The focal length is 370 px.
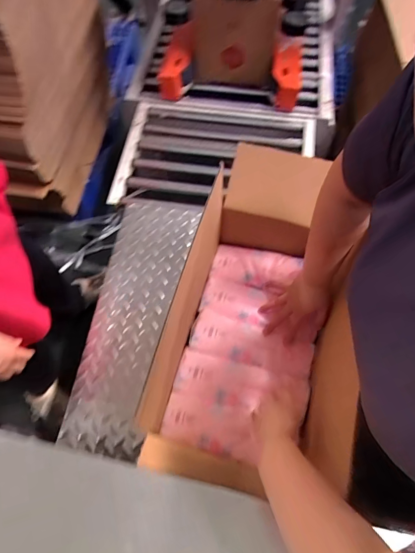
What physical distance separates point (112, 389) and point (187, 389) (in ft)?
0.73

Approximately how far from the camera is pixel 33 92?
111.3 cm

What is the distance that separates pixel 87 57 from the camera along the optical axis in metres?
1.31

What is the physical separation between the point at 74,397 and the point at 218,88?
47.82 inches

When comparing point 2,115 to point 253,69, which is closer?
point 2,115

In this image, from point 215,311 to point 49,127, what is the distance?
973mm

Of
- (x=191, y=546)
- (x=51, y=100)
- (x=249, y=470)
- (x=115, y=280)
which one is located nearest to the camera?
(x=191, y=546)

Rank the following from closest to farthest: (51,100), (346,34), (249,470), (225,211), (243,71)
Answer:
(249,470) < (225,211) < (51,100) < (243,71) < (346,34)

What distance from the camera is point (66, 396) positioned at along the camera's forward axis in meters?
1.31

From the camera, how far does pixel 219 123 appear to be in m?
1.37

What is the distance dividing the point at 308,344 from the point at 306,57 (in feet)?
4.15

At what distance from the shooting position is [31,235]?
5.704 ft

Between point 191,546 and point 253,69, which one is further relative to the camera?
point 253,69

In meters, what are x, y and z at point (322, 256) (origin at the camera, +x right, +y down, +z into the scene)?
(0.191, -0.033, 0.606)

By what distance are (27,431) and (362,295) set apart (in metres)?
1.26

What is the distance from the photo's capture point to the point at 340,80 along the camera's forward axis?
2.15 meters

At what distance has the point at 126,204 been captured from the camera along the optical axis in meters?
1.12

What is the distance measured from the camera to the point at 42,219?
1763 millimetres

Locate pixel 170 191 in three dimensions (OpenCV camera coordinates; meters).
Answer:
(-0.119, -0.274, 1.175)

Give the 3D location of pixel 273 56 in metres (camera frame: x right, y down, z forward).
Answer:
(0.257, -0.858, 1.428)

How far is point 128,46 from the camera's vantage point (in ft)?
7.93

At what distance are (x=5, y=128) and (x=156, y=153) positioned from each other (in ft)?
1.50

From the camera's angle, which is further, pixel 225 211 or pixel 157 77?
pixel 157 77
